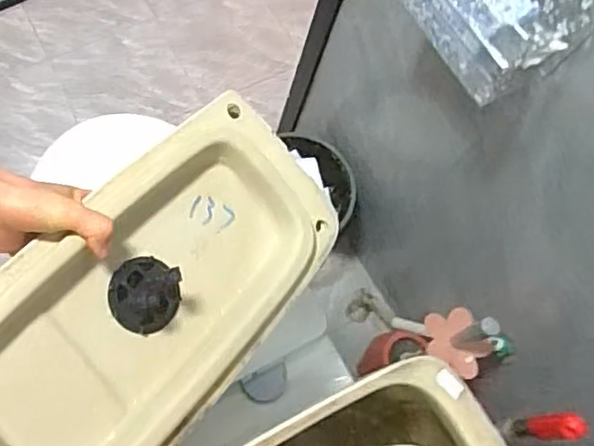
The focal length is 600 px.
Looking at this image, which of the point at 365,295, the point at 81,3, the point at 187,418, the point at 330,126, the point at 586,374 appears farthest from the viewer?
the point at 81,3

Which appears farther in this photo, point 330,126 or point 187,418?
point 330,126

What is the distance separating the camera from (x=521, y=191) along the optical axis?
33.75 inches

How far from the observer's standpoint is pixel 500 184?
885mm

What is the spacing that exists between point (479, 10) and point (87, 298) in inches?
18.33

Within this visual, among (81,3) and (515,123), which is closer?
(515,123)

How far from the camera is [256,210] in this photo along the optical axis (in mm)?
550

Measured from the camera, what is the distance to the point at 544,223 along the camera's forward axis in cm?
85.4

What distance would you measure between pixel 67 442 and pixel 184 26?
137.9 cm

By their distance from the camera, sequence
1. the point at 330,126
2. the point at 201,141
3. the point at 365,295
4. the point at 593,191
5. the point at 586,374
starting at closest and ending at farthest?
the point at 201,141 < the point at 593,191 < the point at 586,374 < the point at 330,126 < the point at 365,295

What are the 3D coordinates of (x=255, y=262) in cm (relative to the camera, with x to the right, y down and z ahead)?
(-4.0, 3.2, 54.0)

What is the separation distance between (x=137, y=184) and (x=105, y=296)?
3.64 inches

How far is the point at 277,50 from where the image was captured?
5.247ft

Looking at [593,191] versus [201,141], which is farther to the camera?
[593,191]

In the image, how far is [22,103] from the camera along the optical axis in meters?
1.471

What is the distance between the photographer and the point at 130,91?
152.1 cm

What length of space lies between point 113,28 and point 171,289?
1.311 meters

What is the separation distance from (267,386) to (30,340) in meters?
0.492

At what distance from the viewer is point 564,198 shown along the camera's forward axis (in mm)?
795

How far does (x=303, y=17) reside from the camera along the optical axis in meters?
1.619

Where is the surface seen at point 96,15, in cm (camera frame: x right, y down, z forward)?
(-56.7, -58.6, 156.7)

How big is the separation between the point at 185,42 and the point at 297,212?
1196 mm

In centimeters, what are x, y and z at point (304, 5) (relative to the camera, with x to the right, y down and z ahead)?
(1.8, -61.1, 163.5)
